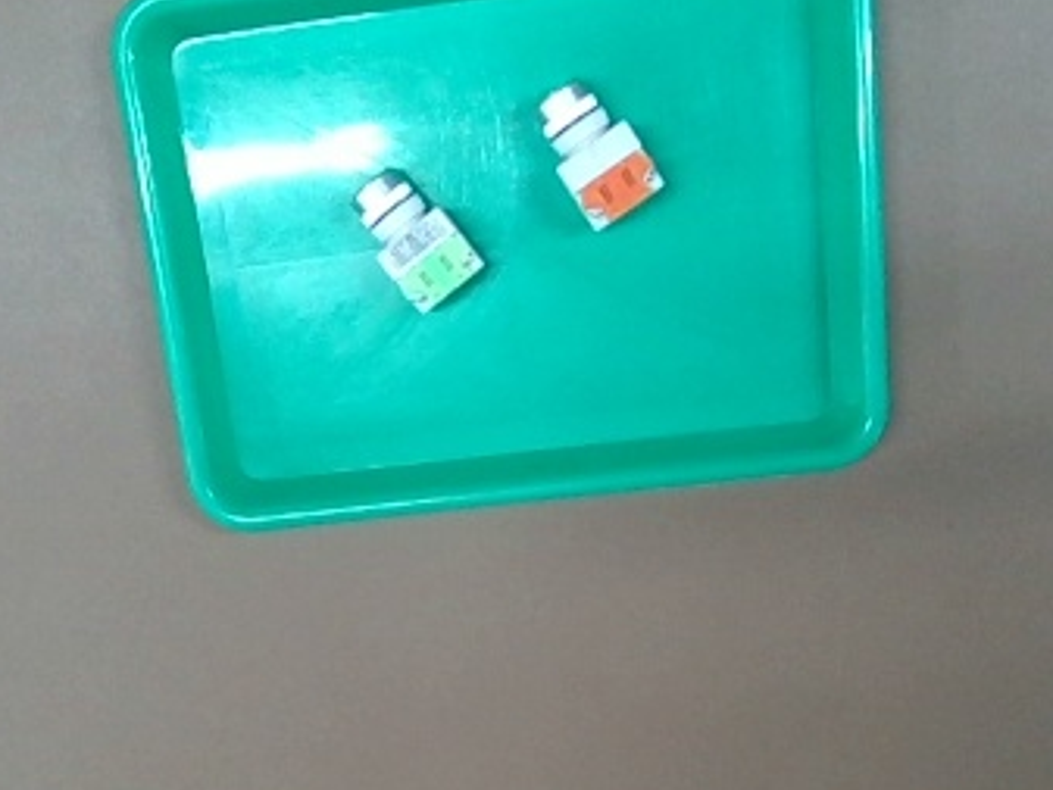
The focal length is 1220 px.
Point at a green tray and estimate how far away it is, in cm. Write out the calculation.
Pixel: (698, 338)
Endpoints: (155, 274), (879, 172)
Apparent span = sqrt((879 - 155)**2 + (274 - 172)**2) = 731 px
True span ~ 33.6 cm
Depth = focal length * true span / apparent span = 1220 * 33.6 / 731 = 56.1 cm
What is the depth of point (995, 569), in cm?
61.2
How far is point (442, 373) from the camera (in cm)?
59.8
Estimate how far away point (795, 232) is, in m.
0.573
